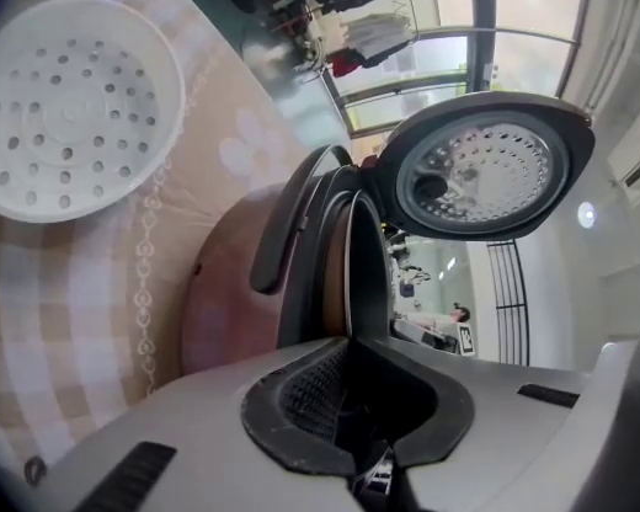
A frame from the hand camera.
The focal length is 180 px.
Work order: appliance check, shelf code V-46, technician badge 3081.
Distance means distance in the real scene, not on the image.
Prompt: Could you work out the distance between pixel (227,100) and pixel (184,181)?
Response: They're about 16.0 cm apart.

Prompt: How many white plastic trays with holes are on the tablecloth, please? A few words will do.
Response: Just one

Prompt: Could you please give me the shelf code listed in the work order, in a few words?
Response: Shelf code V-46

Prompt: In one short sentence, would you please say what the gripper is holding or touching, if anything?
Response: The gripper doesn't appear to be holding anything, though it is right by the rice cooker.

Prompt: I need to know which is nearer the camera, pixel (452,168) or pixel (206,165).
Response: Looks like pixel (452,168).

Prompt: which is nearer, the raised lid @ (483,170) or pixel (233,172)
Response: The raised lid @ (483,170) is closest.

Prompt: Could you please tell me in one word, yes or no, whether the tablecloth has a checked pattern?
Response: Yes

